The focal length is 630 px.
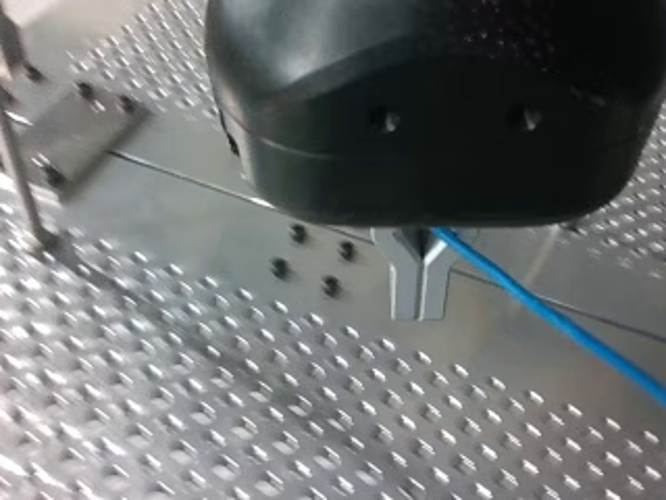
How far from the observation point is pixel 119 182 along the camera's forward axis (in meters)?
0.389

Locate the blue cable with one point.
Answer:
(546, 315)

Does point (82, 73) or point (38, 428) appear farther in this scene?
point (82, 73)

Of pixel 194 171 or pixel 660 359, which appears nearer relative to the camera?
pixel 660 359

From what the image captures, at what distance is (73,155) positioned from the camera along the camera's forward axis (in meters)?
0.393

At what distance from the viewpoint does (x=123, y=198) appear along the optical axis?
38.0 centimetres

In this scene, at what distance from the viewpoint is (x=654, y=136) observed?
506 mm

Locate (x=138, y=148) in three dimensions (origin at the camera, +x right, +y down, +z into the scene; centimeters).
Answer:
(-12.3, -6.4, 41.1)

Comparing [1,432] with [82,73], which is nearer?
[1,432]

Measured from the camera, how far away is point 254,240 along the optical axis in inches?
14.62

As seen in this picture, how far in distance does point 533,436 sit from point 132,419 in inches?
7.51

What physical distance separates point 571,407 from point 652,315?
0.095 metres

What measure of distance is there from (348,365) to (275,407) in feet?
0.143

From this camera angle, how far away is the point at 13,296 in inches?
12.75

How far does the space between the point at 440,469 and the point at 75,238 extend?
22.7 cm

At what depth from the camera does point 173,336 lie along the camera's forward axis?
0.319 meters

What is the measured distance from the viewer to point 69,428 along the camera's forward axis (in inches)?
11.04

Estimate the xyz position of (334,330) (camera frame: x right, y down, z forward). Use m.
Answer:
(0.001, 0.042, 0.333)
